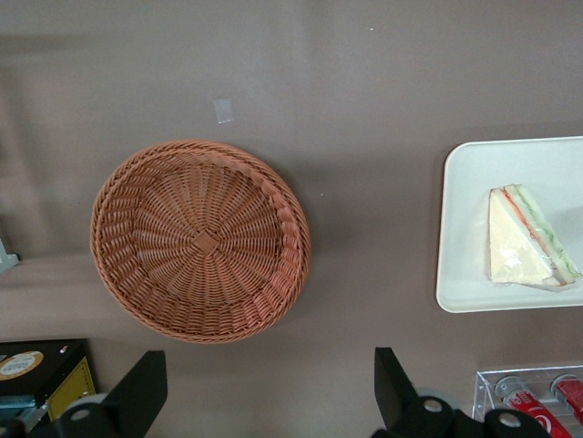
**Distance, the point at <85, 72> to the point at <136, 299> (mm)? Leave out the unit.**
317

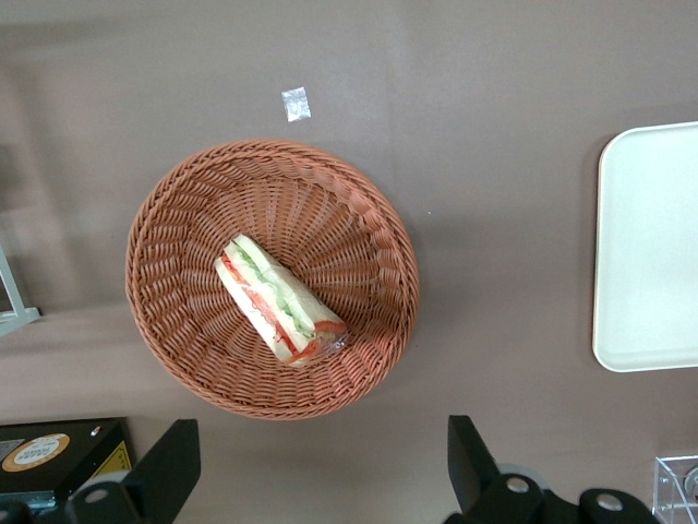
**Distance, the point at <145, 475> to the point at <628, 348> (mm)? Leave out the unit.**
521

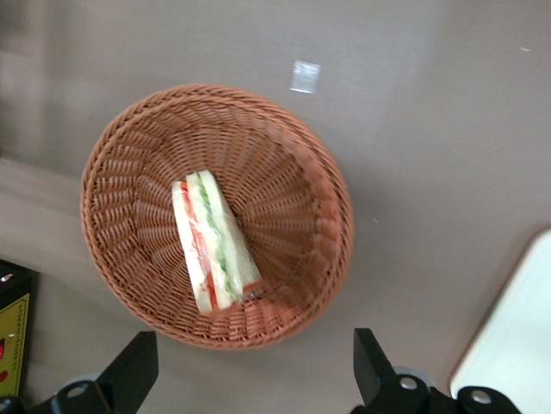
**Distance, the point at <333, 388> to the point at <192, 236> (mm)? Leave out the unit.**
304

